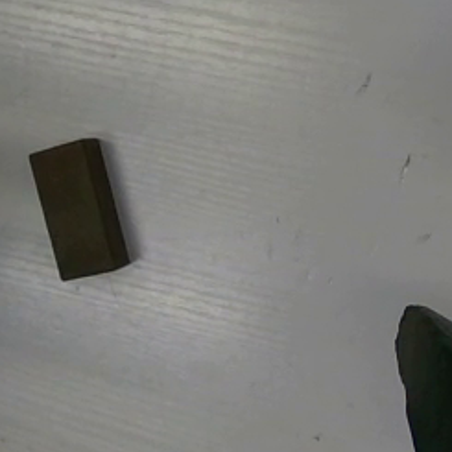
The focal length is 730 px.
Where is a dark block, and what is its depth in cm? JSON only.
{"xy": [80, 209], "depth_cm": 32.2}
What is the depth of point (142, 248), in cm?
33.1
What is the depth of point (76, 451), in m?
0.358
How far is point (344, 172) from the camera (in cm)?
29.6
